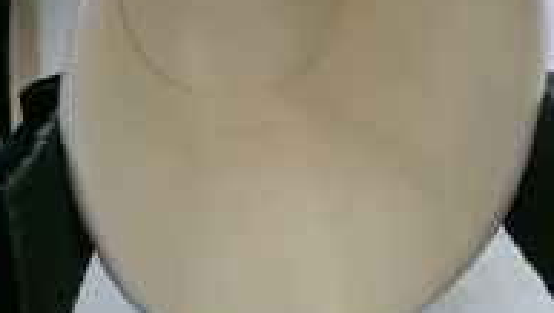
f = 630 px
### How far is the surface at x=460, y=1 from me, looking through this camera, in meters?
About 0.102 meters.

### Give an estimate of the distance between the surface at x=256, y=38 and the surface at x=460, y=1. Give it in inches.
About 2.0 inches.

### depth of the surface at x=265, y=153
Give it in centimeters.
About 12.9 centimeters.

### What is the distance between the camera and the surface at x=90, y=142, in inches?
About 3.3 inches.

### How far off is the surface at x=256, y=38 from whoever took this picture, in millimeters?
About 140 millimeters.

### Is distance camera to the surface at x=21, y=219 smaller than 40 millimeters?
No.

